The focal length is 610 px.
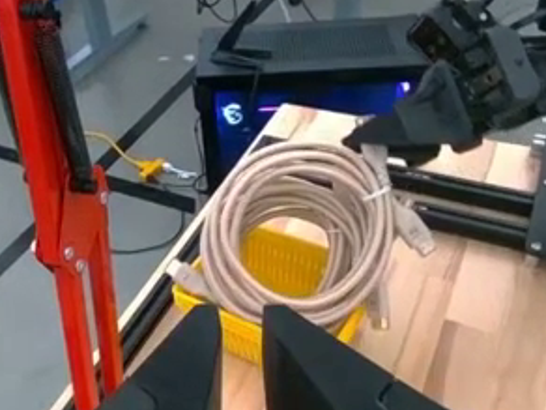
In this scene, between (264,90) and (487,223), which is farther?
(264,90)

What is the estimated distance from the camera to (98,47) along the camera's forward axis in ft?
9.378

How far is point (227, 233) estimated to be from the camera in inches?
19.42

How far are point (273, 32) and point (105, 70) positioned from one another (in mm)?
1615

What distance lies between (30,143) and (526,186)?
0.619m

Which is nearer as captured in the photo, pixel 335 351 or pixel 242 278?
pixel 335 351

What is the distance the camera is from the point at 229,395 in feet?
1.728

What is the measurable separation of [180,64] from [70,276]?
2.644 m

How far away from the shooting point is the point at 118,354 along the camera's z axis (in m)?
0.349

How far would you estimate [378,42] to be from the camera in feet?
4.458

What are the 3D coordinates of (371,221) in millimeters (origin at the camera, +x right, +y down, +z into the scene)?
(75, 14, 490)

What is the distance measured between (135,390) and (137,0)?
3.546 meters

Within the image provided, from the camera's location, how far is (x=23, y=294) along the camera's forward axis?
1.735m

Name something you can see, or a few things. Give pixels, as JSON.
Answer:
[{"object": "coil", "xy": [305, 234]}]

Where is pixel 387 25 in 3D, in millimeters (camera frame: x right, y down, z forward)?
(250, -400, 1417)

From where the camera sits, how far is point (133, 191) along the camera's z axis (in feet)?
6.787

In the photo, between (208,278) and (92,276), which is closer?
(92,276)

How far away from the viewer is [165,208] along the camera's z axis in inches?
78.36
